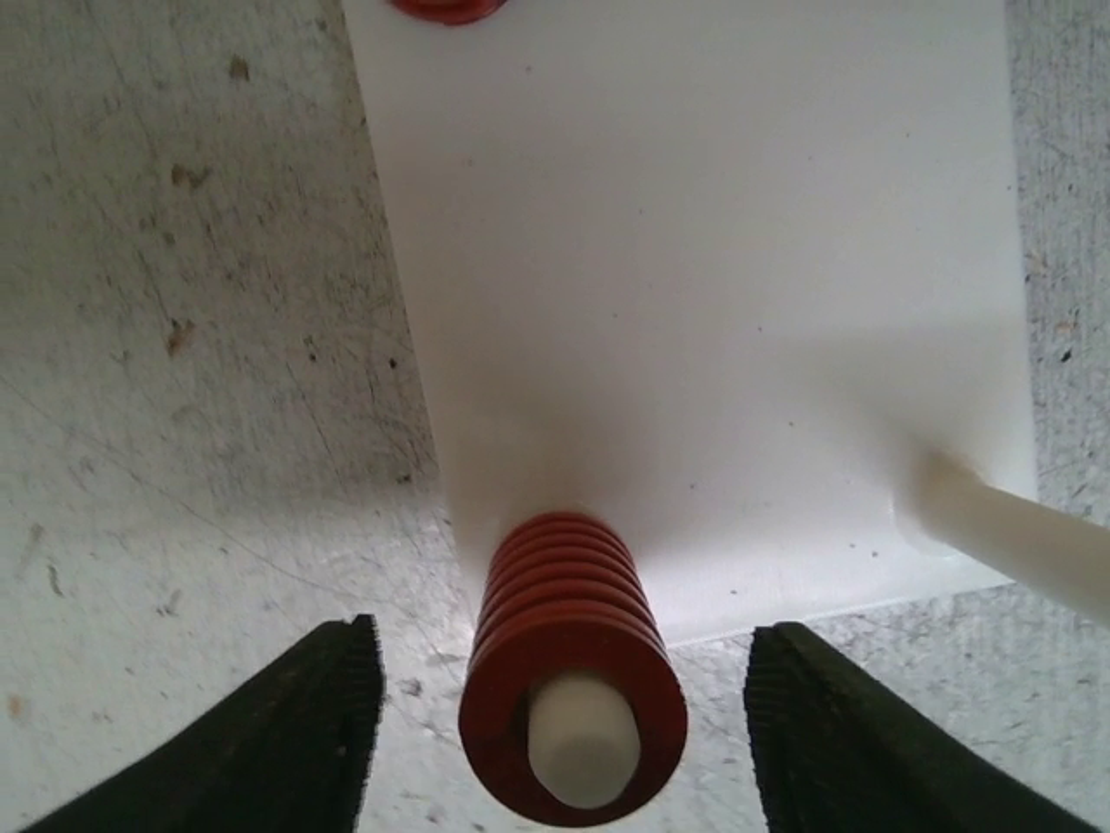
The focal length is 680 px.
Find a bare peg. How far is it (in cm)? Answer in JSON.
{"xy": [1024, 542], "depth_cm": 10.3}
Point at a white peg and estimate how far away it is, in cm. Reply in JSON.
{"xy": [581, 760], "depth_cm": 7.9}
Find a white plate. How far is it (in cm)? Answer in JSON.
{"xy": [694, 313], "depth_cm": 13.0}
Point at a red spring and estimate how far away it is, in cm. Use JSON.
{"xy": [569, 677], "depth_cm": 8.5}
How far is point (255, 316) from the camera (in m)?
0.140
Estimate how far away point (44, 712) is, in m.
0.152
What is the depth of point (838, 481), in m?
0.136
